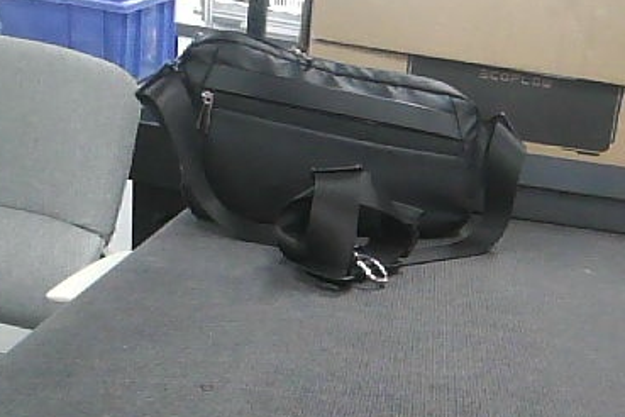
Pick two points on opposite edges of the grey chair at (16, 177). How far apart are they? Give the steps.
Real span: about 39.7 cm
Endpoints: (16, 39), (16, 324)
Span in pixels = 324 - 39 = 285 px
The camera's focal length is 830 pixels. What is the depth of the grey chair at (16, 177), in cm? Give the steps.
Distance from the camera = focal length * real span / span in pixels = 830 * 39.7 / 285 = 115.6 cm
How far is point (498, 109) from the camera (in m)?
0.920
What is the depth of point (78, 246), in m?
1.152
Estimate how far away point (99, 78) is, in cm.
114.1
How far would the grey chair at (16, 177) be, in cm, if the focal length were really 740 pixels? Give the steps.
Distance from the camera = focal length * real span / span in pixels = 740 * 39.7 / 285 = 103.1 cm
